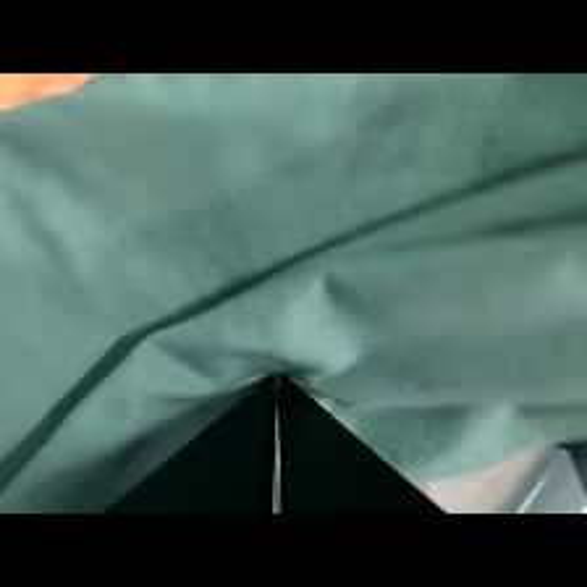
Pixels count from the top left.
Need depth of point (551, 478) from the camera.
381 millimetres
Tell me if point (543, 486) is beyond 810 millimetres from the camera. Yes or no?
no
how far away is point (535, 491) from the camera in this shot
376 millimetres
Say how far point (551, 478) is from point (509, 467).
47 millimetres
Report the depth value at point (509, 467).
353 millimetres
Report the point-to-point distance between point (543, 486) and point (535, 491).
7 millimetres
